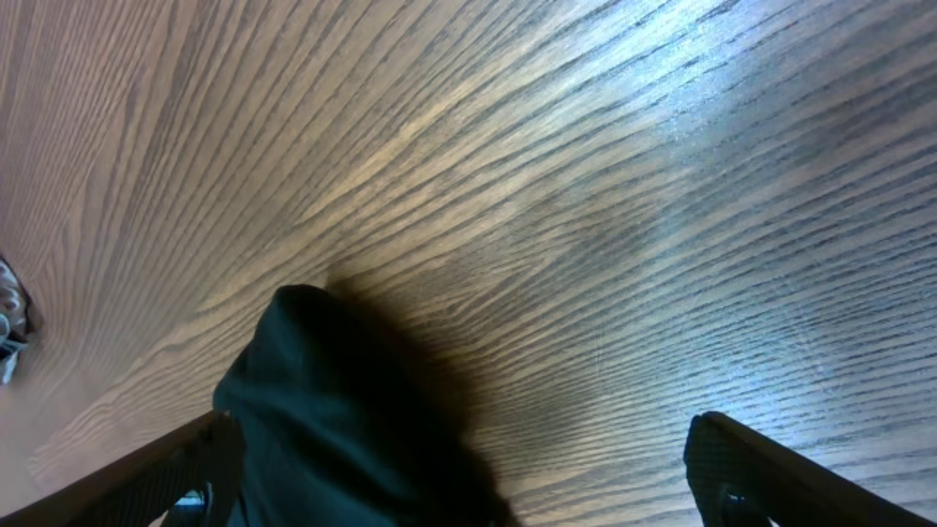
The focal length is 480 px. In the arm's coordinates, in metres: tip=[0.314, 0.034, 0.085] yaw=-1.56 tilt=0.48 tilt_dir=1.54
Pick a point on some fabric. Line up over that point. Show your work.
Fabric: at (356, 460)
Where the gripper would land: (586, 265)
Gap right in the picture ≈ -0.071 m
Gap up in the picture ≈ -0.080 m
Picture right, in the arm's axes = (cos(yaw), sin(yaw)) = (cos(-1.56), sin(-1.56)) = (0.011, -1.000)
Picture up, in the arm's axes = (-sin(yaw), cos(yaw)) = (1.000, 0.011)
Move = gap right × picture right + gap up × picture up = -0.071 × (0.011, -1.000) + (-0.080) × (1.000, 0.011) = (-0.081, 0.070) m
Goal = tip + move = (0.314, 0.034) + (-0.081, 0.070) = (0.233, 0.104) m
Distance to move = √((-0.081)² + 0.070²) = 0.107 m
Lined up already (within 0.02 m)? 0.107 ≥ 0.02, so no
